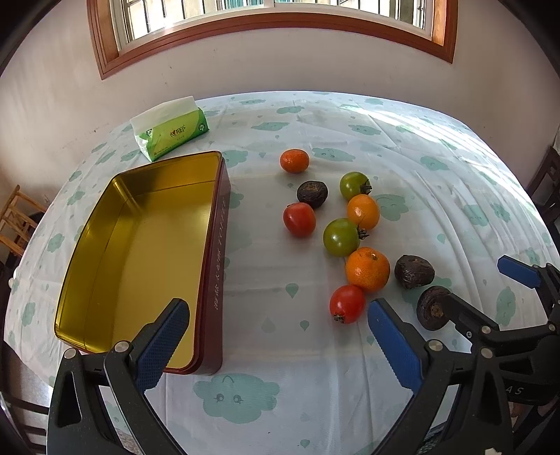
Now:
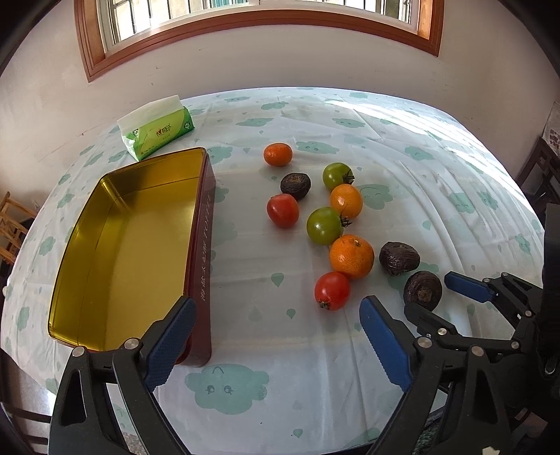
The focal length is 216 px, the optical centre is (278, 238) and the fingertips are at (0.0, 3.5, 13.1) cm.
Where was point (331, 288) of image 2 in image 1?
[346, 301]
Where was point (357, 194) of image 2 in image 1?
[374, 205]
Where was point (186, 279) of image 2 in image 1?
[200, 287]
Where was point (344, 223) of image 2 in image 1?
[361, 235]
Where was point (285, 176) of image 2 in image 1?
[302, 183]
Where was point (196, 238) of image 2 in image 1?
[211, 244]
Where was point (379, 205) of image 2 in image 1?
[395, 216]
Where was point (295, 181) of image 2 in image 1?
[312, 190]
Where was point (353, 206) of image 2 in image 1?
[370, 217]
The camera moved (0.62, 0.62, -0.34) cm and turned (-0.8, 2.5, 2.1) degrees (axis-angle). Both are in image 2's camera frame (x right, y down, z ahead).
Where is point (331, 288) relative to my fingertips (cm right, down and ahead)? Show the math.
Same point in image 1: (346, 301)
Lens distortion: small
Corrected for the turn = (346, 301) rotated by (0.8, -2.5, -2.1) degrees = (338, 295)
Parallax in x = 338 − 331 = 7 px, too small to triangulate
Estimated depth ≈ 15.8 cm
Right of the camera ≈ 4.0 cm
Down from the camera ≈ 3.8 cm
Offset = (right, down, depth) − fingertips = (4.0, 3.8, 15.8) − (0.0, 3.5, 13.1) = (4.0, 0.3, 2.7) cm
Would the fingertips close on that exact spot? no
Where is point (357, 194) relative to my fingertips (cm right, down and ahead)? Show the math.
Same point in image 1: (374, 205)
Lens distortion: small
Corrected for the turn = (374, 205) rotated by (0.8, -2.5, -2.1) degrees = (362, 199)
Parallax in x = 362 − 357 = 5 px, too small to triangulate
Estimated depth ≈ 21.4 cm
Right of the camera ≈ 8.3 cm
Down from the camera ≈ -4.6 cm
Offset = (right, down, depth) − fingertips = (8.3, -4.6, 21.4) − (0.0, 3.5, 13.1) = (8.3, -8.1, 8.3) cm
Would the fingertips close on that exact spot? no
